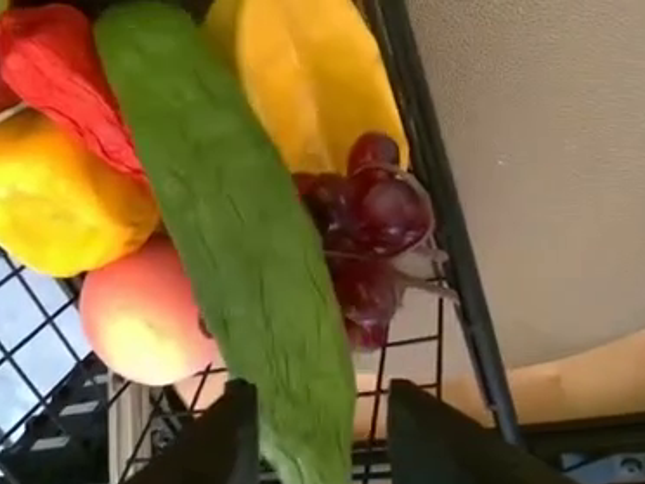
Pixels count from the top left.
**Question:** If the image were displayed upside down on a monitor, which of the lemon or the red chili seen at (58, 78) would a viewer see further up the screen?
**Answer:** the lemon

**Question:** Suppose the lemon leans over sideways onto the cucumber. Which side of the lemon should be propped, left or right, camera's view?
**Answer:** right

**Question:** If the lemon got shoved away from the cucumber, would it move to the right from the camera's view?
**Answer:** no

**Question:** If the red chili seen at (58, 78) were pushed to the right in the image, would it end up nearer the photo's centre?
**Answer:** yes

**Question:** A horizontal line sweeps down the photo from the top edge. Which of the red chili seen at (58, 78) or the lemon does it touch first?
**Answer:** the red chili

